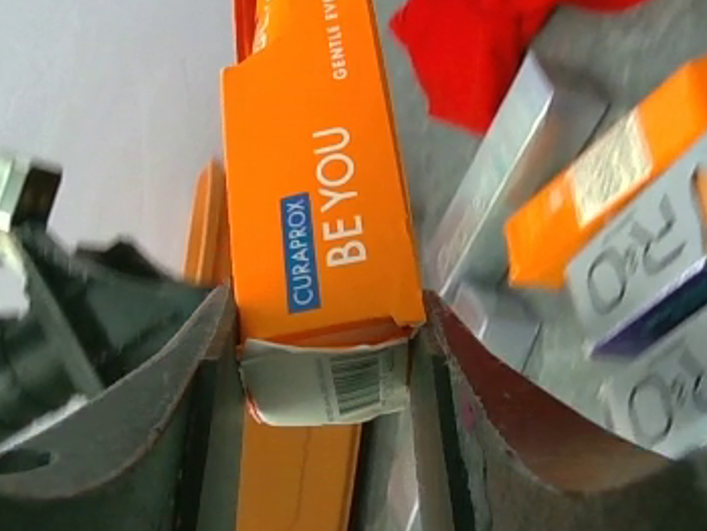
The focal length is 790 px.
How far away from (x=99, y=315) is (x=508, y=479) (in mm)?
355

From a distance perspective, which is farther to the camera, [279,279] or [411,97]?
[411,97]

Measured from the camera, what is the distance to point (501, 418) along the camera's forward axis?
3.41 inches

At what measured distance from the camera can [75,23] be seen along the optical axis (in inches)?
32.19

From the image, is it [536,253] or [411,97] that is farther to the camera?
[411,97]

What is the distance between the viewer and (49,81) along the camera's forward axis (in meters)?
0.815

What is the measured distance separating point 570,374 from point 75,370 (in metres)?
0.264

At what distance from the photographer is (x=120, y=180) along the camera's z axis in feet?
2.795

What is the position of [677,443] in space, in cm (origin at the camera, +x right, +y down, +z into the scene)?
(12.5, 6.8, 31.2)

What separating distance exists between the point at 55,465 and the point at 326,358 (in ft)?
0.215

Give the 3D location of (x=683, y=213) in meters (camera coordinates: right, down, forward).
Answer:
(0.135, -0.022, 0.322)

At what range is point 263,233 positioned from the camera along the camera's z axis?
141mm

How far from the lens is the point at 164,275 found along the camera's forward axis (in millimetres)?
501

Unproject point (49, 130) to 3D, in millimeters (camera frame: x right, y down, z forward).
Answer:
(-322, -143, 821)

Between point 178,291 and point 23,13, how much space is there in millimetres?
544

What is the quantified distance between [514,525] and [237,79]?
0.112 m

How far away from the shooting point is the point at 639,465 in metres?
0.070

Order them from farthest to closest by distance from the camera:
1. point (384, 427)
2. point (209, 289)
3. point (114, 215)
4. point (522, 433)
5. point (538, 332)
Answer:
point (114, 215) > point (384, 427) > point (538, 332) > point (209, 289) > point (522, 433)

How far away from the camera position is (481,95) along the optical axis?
21.21 inches

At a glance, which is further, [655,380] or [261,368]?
[655,380]

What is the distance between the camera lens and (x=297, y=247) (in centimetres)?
13.8

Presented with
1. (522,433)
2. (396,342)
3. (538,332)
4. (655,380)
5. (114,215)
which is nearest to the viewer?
(522,433)
